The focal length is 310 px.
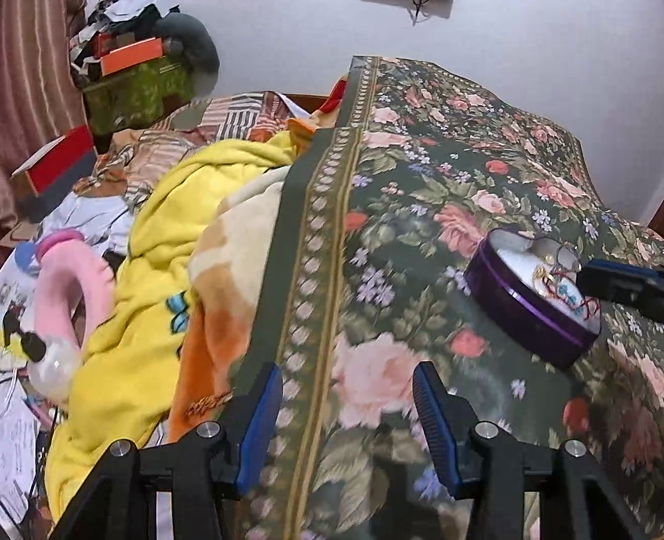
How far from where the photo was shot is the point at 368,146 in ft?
1.06

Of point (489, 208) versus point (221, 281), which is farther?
point (489, 208)

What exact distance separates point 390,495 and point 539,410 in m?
0.09

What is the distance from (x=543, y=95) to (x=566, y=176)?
995 mm

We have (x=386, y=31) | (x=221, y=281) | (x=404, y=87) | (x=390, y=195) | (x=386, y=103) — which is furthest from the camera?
(x=386, y=31)

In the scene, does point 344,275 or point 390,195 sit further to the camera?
point 390,195

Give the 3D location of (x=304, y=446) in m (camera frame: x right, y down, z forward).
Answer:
(-0.016, 0.093, 0.148)

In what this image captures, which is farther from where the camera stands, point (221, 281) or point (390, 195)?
point (390, 195)

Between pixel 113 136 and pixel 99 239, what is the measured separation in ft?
1.50

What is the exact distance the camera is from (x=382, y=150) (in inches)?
12.24

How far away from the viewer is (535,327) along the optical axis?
15.0cm

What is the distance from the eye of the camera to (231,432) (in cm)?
7.4

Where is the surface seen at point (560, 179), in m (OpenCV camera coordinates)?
(0.307, -0.130, 0.330)

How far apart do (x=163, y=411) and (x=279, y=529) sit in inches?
5.72

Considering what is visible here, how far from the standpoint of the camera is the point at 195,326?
9.47 inches

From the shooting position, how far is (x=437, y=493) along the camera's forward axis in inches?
4.56

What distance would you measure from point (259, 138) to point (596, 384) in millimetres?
890

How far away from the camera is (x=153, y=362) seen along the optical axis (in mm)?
227

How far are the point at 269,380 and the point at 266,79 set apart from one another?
1679 mm

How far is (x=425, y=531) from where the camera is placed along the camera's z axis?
4.05 inches

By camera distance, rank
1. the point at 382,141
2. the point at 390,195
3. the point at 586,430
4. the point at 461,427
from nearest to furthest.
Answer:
the point at 461,427, the point at 586,430, the point at 390,195, the point at 382,141

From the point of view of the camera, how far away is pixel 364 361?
177 mm

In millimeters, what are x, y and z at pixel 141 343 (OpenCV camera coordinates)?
(-167, 61, 231)
